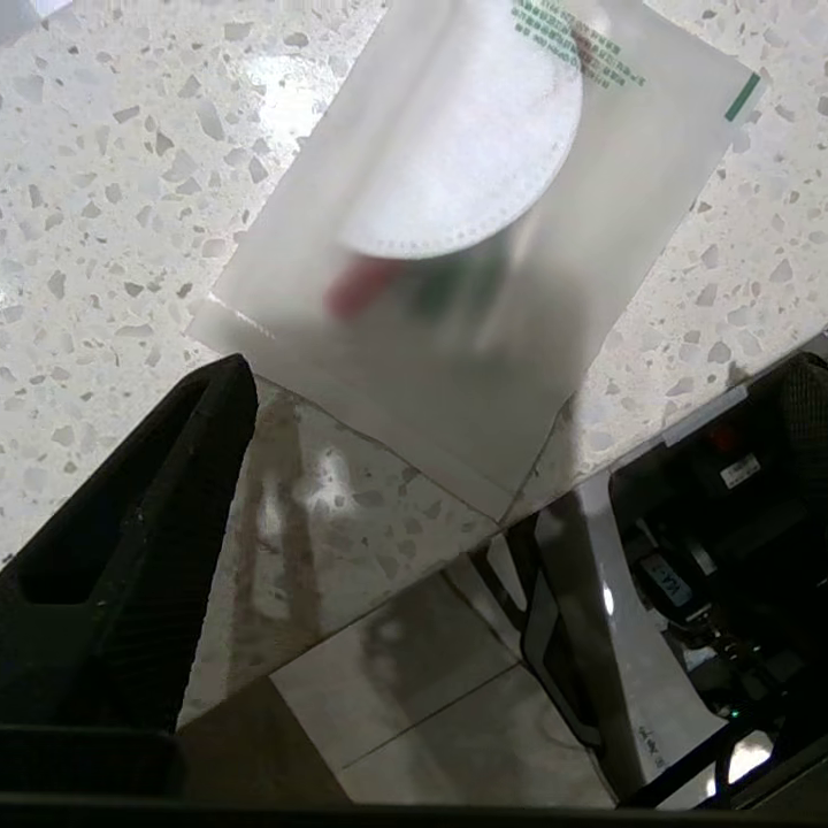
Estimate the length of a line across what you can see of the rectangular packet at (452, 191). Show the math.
Physical size ≈ 6.7 cm
Edges: (326, 113), (628, 299)
Apparent size = √((628 − 326)² + (299 − 113)²) = 355 px
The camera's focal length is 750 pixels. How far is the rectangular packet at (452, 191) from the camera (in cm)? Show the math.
Depth = focal length × physical size / apparent size = 750 × 6.7 / 355 = 14.2 cm
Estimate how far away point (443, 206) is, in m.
0.141
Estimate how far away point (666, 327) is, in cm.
14.9
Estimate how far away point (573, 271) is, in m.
0.146
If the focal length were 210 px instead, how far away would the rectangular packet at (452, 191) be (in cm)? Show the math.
Depth = focal length × physical size / apparent size = 210 × 6.7 / 355 = 4.0 cm
